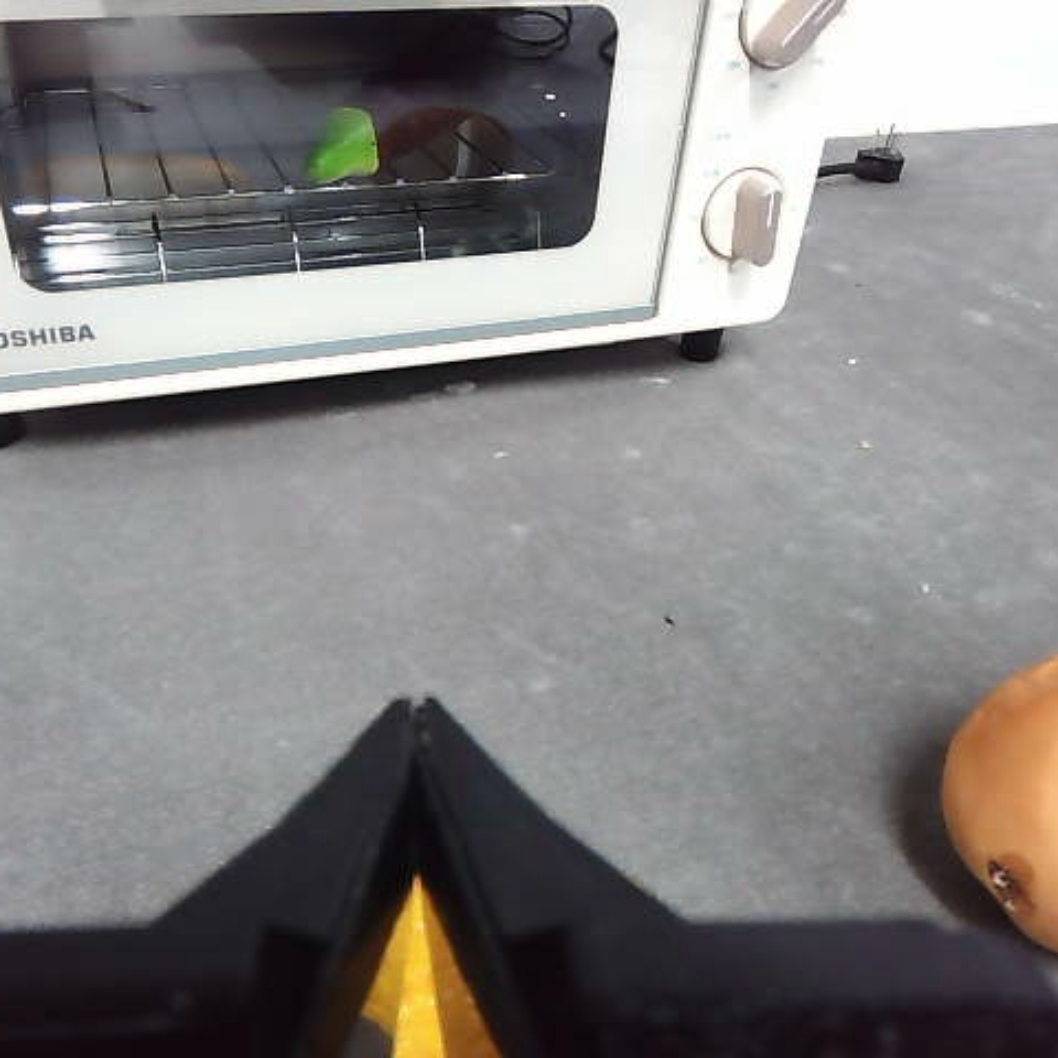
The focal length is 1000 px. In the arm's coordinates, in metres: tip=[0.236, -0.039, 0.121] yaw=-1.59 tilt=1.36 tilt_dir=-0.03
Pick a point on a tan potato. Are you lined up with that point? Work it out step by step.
Tan potato: at (1041, 799)
Going straight down, the gripper lands: below the picture
Gap right in the picture ~ 0.134 m
Gap up in the picture ~ 0.061 m
Picture right, in the arm's axes = (cos(yaw), sin(yaw)) = (cos(-1.59), sin(-1.59)) = (-0.019, -1.000)
Picture up, in the arm's axes = (-sin(yaw), cos(yaw)) = (1.000, -0.019)
Move = gap right * picture right + gap up * picture up = 0.134 * (-0.019, -1.000) + 0.061 * (1.000, -0.019) = (0.058, -0.135) m
New position = tip + move = (0.236, -0.039) + (0.058, -0.135) = (0.294, -0.174) m
Distance to move = sqrt(0.058**2 + (-0.135)**2) = 0.147 m
Lined up (within 0.02 m)? 0.147 >= 0.02, so no
